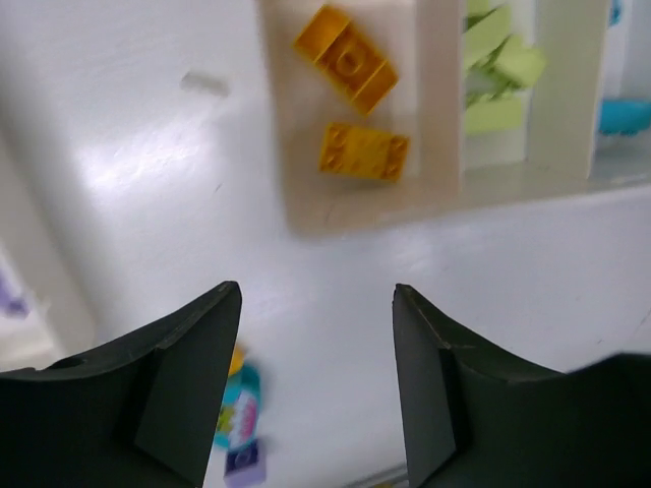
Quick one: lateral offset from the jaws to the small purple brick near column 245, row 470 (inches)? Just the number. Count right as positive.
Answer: -2.4
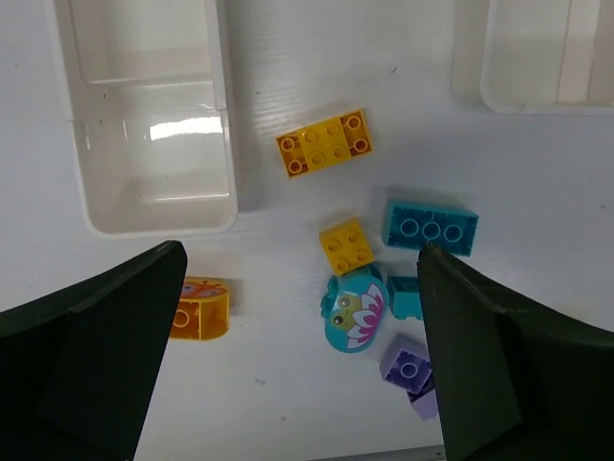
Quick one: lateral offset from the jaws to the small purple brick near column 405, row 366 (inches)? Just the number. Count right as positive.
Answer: +3.1
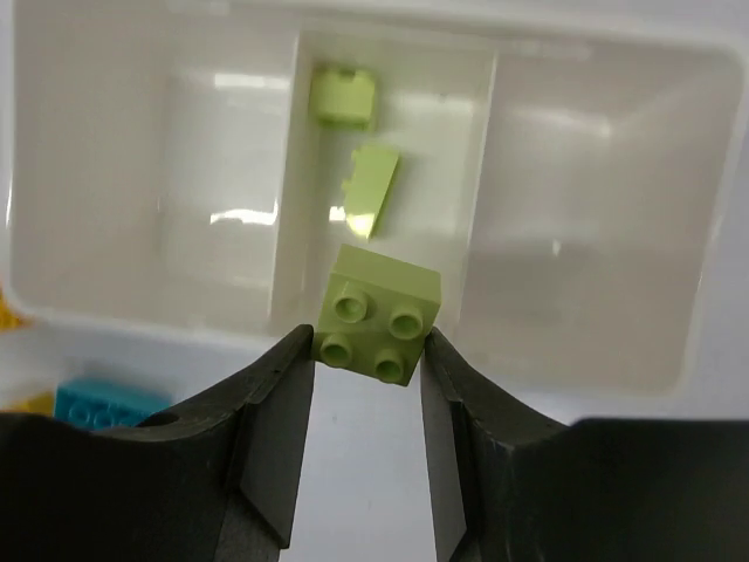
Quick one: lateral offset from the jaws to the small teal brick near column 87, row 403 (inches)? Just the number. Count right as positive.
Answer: -6.9
